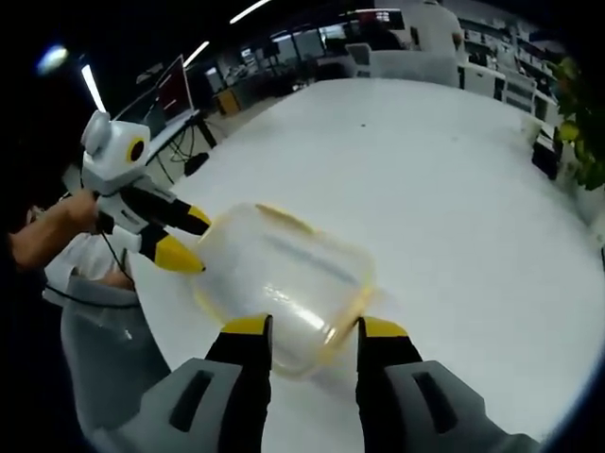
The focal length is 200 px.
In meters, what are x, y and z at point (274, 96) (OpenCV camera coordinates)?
(-0.871, -3.197, 4.007)

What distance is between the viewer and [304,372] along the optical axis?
0.153 meters

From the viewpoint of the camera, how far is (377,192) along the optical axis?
0.267 meters

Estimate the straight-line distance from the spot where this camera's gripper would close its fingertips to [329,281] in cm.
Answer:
7.0

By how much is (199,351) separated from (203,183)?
0.395m

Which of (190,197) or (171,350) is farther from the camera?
(190,197)

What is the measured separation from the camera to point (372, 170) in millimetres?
298

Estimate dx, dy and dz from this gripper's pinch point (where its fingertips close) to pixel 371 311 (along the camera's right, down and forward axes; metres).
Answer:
(0.047, 0.025, 0.048)

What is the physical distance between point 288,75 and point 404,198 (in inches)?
192.70

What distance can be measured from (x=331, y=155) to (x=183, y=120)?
576 millimetres

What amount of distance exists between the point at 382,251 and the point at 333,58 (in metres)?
4.556

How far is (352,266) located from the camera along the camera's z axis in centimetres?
20.7

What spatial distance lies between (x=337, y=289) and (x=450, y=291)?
0.393ft

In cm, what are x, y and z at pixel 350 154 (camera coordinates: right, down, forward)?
(7.2, -13.6, 34.1)

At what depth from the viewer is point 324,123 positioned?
461 mm

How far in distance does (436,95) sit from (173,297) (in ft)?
2.926

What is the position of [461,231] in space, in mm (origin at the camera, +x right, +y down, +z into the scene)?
(183, 3, 193)

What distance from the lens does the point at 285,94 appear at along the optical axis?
3.848m

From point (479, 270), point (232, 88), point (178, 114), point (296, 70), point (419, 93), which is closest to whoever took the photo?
point (479, 270)

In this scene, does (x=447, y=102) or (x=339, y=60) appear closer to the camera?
(x=447, y=102)

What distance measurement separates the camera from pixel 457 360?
11.6 cm

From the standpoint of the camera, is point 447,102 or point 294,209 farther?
point 447,102

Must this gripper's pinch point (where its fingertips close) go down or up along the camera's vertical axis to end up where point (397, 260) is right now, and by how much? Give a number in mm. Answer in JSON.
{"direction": "up", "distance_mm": 21}

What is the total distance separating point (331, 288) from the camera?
192 mm

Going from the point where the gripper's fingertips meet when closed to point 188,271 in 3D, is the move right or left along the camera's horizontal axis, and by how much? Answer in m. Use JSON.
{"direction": "left", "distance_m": 0.118}

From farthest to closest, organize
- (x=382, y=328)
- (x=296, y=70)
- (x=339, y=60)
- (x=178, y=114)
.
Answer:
(x=296, y=70) → (x=339, y=60) → (x=178, y=114) → (x=382, y=328)

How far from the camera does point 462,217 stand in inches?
7.98
